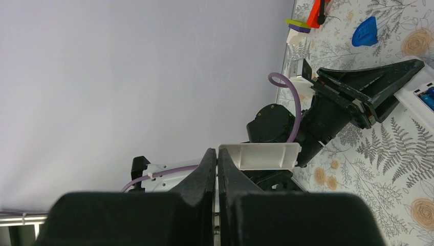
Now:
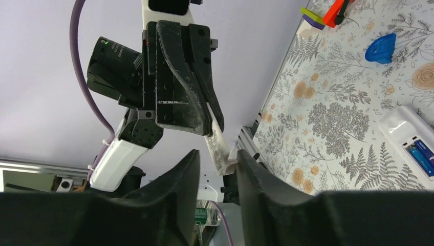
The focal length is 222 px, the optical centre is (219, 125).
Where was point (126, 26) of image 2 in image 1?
[133, 70]
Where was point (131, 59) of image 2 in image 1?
moved
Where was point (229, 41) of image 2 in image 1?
[227, 64]
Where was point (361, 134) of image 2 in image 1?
hidden
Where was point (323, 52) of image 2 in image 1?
[314, 51]
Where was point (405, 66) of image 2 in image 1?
[391, 42]
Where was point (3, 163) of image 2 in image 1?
[39, 217]
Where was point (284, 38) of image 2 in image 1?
[278, 51]
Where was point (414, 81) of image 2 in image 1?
[404, 52]
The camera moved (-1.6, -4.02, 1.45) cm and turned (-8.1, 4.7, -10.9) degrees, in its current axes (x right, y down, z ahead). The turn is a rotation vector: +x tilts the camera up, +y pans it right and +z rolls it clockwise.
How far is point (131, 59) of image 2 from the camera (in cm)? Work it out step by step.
Match in image 1: it moved, so can't triangulate
Depth ≈ 27.2 cm
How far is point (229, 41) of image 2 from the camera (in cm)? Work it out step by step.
Match in image 1: (227, 64)
Lens distortion: small
Without the rotation = (227, 64) rotated by (8.1, -4.7, 10.9) degrees = (224, 30)
Parallax in y = 30 − 41 = -11 px
Pixels from centre = 30 − 125 = -95 px
Depth = (focal length × move down − pixels from centre × move ahead) ÷ parallax = (222 × (-4.02) − (-95) × 1.45) ÷ (-11) = (-892.44 − (-137.75)) ÷ (-11) = -754.69 ÷ (-11) = 68.6 cm
